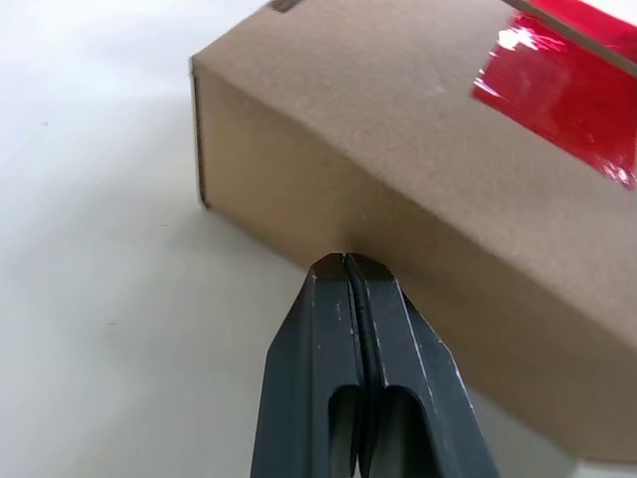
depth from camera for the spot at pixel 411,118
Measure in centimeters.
8.3
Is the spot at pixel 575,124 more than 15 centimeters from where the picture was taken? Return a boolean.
False
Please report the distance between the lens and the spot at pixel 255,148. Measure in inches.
3.4
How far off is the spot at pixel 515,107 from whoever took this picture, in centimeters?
9.3
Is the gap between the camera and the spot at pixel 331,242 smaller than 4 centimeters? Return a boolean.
False
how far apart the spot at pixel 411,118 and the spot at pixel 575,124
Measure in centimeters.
4.5
